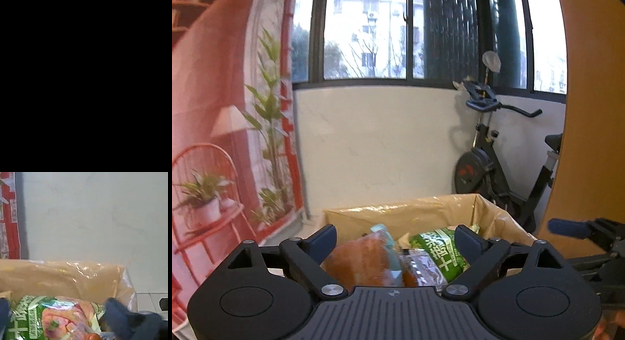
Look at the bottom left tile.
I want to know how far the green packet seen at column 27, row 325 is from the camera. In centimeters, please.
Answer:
24.5 cm.
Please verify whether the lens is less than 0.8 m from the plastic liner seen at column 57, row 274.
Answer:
Yes.
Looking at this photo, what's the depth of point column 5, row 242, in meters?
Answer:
1.329 m.
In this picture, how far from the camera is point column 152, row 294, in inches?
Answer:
66.0 in.
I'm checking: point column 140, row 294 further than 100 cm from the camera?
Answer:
Yes.
